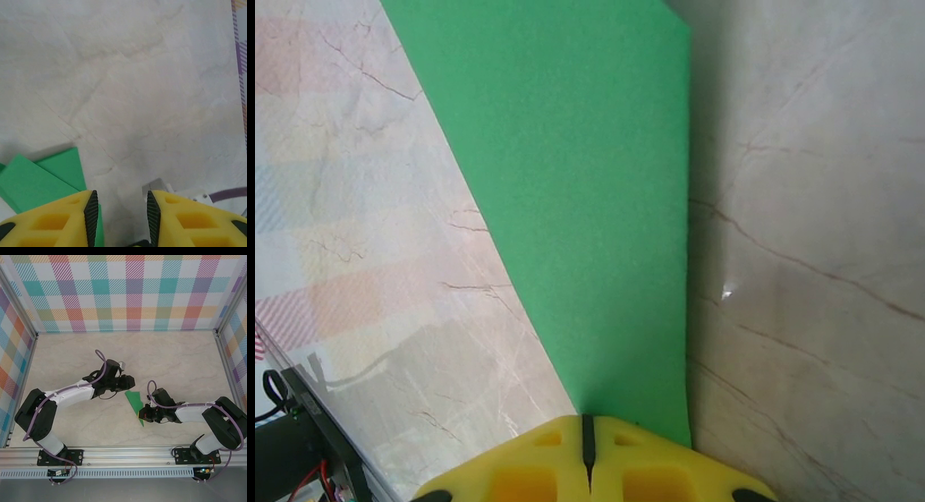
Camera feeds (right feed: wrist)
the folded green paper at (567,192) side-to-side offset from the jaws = left: 0.4cm
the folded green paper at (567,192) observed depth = 7.5cm
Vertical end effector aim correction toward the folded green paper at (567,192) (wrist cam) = up
